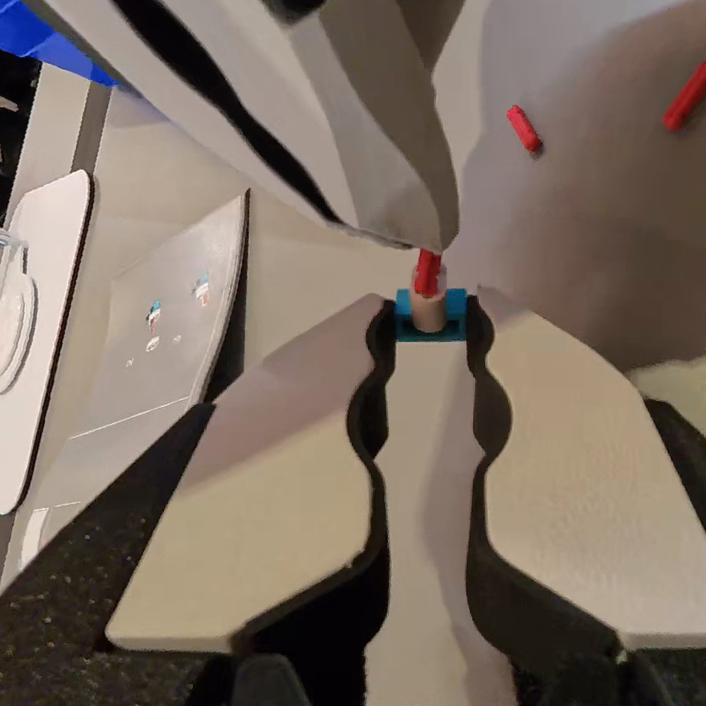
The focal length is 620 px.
The red pin at 427,267 lies at roughly 12.3 centimetres from the camera.
From where the picture was taken, the small blue brick at 461,307 is about 13.1 centimetres away.
From the lens, the spot at 520,333 is about 10.8 centimetres away.
The actual distance between the red pin at 427,267 and the small blue brick at 461,307 is close to 1.4 centimetres.
Between the spot at 563,385 and the spot at 47,217, the one closer to the camera is the spot at 563,385.
